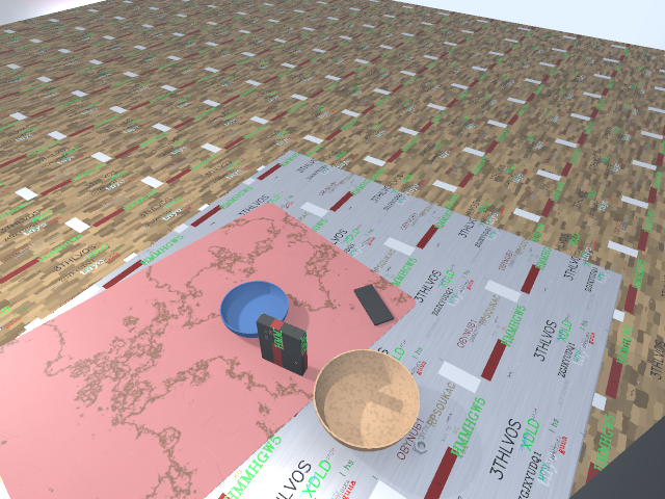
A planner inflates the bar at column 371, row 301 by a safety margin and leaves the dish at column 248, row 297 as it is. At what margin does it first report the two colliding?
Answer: 0.098 metres.
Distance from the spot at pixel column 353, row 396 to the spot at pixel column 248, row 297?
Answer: 0.207 metres.
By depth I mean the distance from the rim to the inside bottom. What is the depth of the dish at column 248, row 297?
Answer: 0.017 metres.
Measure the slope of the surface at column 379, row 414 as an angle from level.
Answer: 0°.
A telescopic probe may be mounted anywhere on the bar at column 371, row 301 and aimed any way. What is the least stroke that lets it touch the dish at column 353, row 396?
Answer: 0.070 metres.
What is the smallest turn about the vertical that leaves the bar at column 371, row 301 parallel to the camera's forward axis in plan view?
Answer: 24°.
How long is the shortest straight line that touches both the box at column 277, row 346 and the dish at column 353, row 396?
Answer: 0.027 metres.
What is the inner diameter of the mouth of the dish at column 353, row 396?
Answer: 0.111 metres.
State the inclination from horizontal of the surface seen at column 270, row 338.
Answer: 90°.
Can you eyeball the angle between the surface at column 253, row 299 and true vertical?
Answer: 90°.
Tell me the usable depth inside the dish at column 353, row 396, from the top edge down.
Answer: 0.032 metres.
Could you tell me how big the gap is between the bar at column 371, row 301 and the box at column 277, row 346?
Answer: 0.108 metres.
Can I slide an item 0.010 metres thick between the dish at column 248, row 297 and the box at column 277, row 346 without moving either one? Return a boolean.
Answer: True
